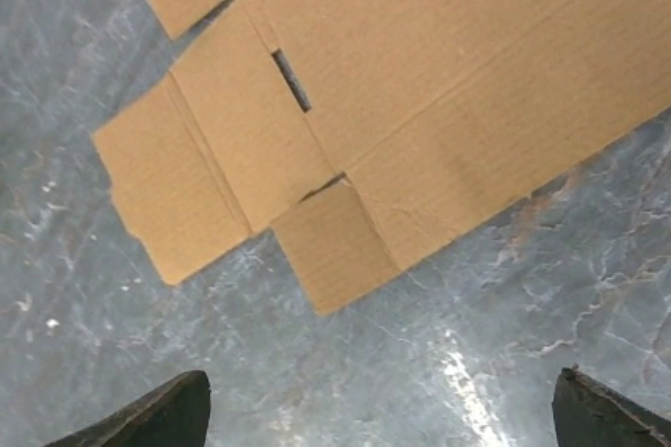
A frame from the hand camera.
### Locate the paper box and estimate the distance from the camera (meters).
(485, 46), 0.221 metres

